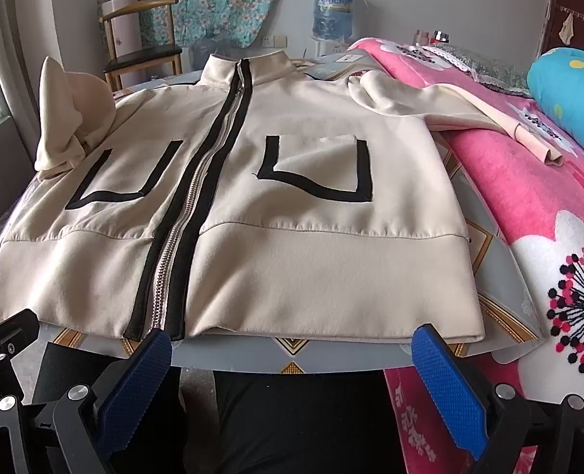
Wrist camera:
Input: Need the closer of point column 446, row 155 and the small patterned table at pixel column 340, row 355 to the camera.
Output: small patterned table at pixel column 340, row 355
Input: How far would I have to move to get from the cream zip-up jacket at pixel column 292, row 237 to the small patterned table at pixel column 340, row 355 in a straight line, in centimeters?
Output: 9.8
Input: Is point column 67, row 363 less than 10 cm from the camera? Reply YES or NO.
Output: NO
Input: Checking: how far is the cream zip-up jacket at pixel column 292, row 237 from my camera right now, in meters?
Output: 0.235
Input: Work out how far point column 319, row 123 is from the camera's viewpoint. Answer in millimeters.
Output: 371
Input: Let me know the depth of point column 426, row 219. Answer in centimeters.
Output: 24.1
